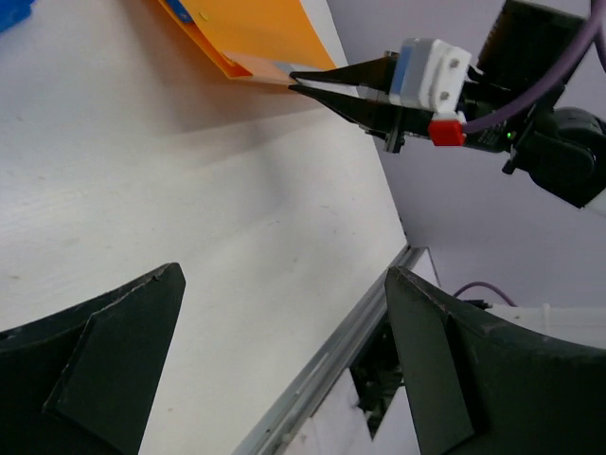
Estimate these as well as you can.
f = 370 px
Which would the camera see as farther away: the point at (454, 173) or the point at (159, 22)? the point at (454, 173)
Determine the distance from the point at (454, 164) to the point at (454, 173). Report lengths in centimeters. 1.8 centimeters
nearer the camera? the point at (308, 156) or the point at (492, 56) the point at (492, 56)
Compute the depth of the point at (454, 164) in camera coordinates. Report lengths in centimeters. 68.5 centimeters
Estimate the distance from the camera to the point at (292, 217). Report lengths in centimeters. 43.5 centimeters
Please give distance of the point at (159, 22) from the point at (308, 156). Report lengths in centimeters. 22.7 centimeters
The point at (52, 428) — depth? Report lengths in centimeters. 7.5 centimeters
